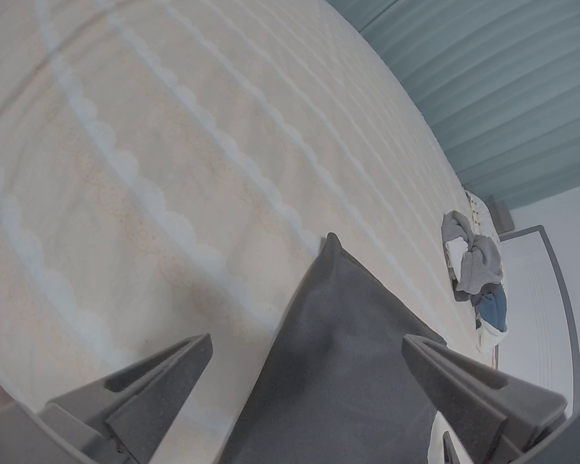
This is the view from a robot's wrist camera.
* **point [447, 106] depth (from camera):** 40.3 inches
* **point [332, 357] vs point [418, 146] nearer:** point [332, 357]
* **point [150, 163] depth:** 4.8 inches
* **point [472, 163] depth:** 45.9 inches
